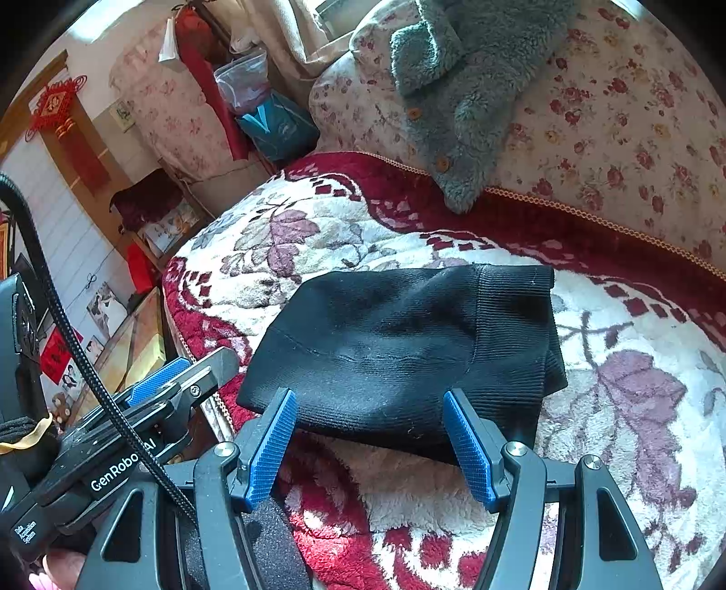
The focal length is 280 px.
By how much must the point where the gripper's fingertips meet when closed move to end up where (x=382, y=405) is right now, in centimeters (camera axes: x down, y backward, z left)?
(1.3, -3.1, -0.9)

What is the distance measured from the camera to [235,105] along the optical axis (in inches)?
23.26

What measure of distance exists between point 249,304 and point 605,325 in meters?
0.448

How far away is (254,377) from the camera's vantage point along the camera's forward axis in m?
0.216

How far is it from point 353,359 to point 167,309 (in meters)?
0.461

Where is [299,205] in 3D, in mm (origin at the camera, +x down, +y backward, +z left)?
(-208, -462, 118)

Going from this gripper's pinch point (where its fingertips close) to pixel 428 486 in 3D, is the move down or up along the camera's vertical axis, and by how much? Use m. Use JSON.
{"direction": "down", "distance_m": 0.075}

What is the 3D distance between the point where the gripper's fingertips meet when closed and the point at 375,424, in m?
0.031

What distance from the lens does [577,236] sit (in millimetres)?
274

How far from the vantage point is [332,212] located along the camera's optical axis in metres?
0.454

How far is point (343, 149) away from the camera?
1.998ft

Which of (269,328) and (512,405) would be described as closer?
(512,405)

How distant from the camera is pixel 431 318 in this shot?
0.637 feet

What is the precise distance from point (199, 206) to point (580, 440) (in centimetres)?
153.9

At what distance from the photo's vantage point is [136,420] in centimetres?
7.3

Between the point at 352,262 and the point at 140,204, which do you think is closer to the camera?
the point at 352,262

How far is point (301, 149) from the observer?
0.855m

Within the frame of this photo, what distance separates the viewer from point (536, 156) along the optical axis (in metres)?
0.286

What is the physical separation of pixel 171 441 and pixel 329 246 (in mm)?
399

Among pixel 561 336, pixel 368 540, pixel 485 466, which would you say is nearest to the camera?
pixel 485 466

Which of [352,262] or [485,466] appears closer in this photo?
[485,466]

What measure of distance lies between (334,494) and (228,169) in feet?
4.606

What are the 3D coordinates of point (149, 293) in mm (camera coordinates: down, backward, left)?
(-143, -1118, 1104)

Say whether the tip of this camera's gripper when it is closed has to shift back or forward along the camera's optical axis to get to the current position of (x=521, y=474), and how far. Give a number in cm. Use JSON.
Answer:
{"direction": "back", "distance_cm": 7.0}

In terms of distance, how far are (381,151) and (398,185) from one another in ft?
0.358

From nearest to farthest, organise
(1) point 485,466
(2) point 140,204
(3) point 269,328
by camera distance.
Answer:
(1) point 485,466
(3) point 269,328
(2) point 140,204

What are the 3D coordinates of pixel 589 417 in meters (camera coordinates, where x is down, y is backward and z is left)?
(0.067, -0.139, -0.156)
